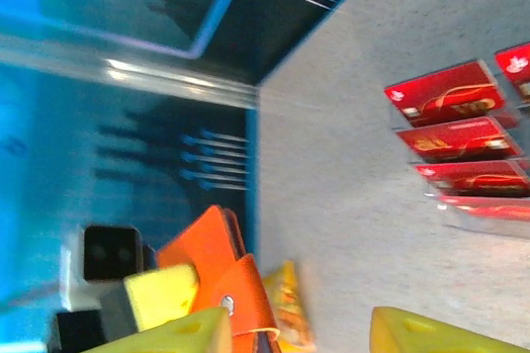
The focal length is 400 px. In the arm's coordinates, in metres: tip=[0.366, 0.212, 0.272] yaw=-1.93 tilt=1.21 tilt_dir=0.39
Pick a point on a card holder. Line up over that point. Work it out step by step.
Card holder: pixel (212, 287)
Going straight down, the gripper lands: right of the image
Error right in the image ≈ -0.116 m
Error up in the image ≈ 0.013 m
Image right, in the arm's axes = (cos(yaw), sin(yaw)) = (cos(-1.93), sin(-1.93)) = (-0.352, -0.936)
Image up, in the arm's axes = (-sin(yaw), cos(yaw)) = (0.936, -0.352)
Move = error right · image right + error up · image up = -0.116 · (-0.352, -0.936) + 0.013 · (0.936, -0.352) = (0.053, 0.104) m
Target = tip + move = (0.366, 0.212) + (0.053, 0.104) = (0.419, 0.316) m
Distance to move = √(0.053² + 0.104²) = 0.117 m
Lined up before moving (within 0.02 m)? 0.117 ≥ 0.02, so no
